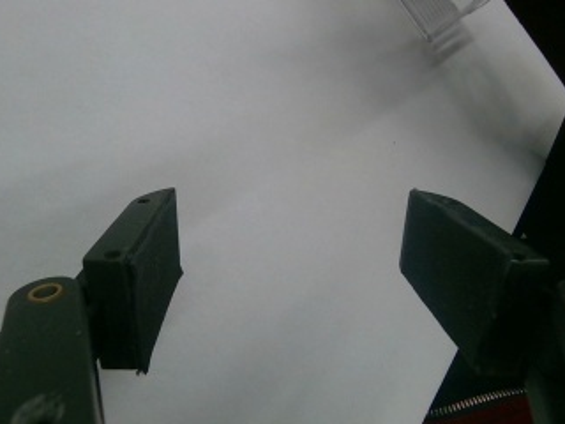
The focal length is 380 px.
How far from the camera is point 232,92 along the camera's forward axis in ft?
0.646

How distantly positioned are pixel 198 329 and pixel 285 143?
10.7 cm

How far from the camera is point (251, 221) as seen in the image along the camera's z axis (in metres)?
0.179

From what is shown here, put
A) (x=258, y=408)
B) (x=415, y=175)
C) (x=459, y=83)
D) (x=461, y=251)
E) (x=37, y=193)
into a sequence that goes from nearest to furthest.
(x=461, y=251), (x=37, y=193), (x=258, y=408), (x=415, y=175), (x=459, y=83)

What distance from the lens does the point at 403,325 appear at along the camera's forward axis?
0.212 metres

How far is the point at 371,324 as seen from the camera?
0.654 ft

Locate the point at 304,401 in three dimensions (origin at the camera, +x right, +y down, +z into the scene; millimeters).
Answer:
(9, 81, 164)

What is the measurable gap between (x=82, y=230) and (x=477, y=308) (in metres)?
0.126

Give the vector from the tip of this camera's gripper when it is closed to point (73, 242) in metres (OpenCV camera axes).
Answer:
(-0.076, 0.009, 0.020)

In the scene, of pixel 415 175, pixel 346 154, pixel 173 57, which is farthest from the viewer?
pixel 415 175

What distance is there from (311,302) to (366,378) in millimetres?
45

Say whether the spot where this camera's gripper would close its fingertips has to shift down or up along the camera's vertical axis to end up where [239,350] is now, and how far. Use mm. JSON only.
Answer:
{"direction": "down", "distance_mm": 54}

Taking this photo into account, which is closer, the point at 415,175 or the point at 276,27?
the point at 276,27

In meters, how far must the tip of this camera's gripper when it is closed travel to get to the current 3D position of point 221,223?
0.064

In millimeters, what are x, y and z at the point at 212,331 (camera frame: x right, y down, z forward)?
(-28, 48, 151)

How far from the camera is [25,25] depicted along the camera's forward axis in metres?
0.147

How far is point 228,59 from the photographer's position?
0.668ft

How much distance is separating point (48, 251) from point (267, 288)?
89 millimetres

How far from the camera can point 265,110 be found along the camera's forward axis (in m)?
0.206

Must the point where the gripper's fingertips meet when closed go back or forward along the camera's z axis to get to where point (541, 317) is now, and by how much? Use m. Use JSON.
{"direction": "back", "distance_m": 0.038}

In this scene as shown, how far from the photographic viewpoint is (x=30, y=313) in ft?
0.196

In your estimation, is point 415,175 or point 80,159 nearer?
point 80,159

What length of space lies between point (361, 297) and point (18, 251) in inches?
6.08

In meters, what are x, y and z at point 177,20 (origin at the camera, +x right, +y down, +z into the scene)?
(-0.054, -0.098, 0.192)

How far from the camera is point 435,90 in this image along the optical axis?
31.7 centimetres

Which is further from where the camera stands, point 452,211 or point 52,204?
point 52,204
